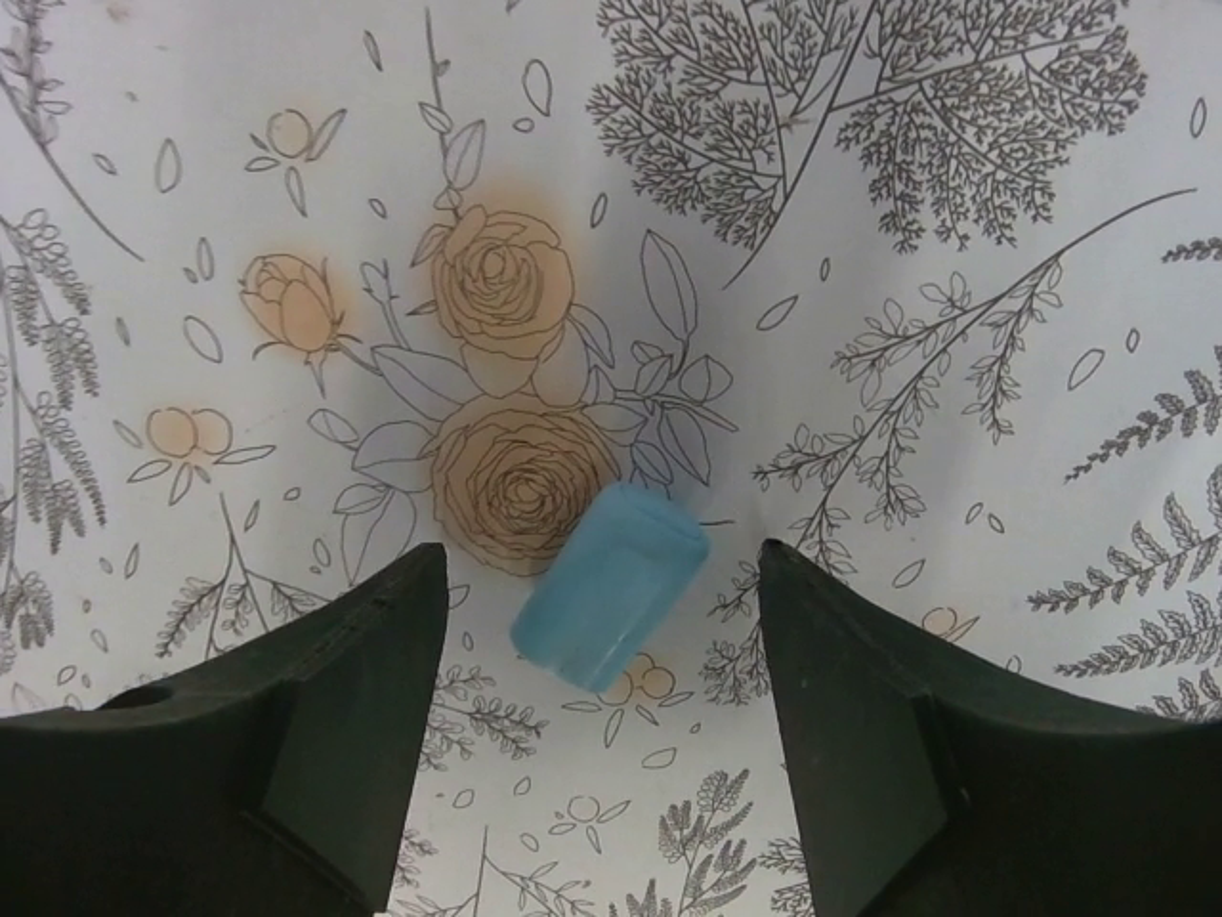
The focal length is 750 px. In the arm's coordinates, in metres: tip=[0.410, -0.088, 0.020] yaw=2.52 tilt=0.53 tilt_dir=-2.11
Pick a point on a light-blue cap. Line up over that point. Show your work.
Light-blue cap: pixel (611, 579)
Going straight down, the gripper lands at: (604, 563)
Gap right in the image ≈ 0.002 m
Gap up in the image ≈ 0.002 m
Image right, in the arm's axes = (cos(yaw), sin(yaw)) = (cos(2.52), sin(2.52)) = (-0.813, 0.582)
Image up, in the arm's axes = (-sin(yaw), cos(yaw)) = (-0.582, -0.813)
Move = gap right · image right + gap up · image up = 0.002 · (-0.813, 0.582) + 0.002 · (-0.582, -0.813) = (-0.003, 0.000) m
Target = tip + move = (0.410, -0.088) + (-0.003, 0.000) = (0.407, -0.088) m
Length of the move = √((-0.003)² + 0.000²) = 0.003 m
Lined up before moving (within 0.02 m)? 0.003 < 0.02, so yes
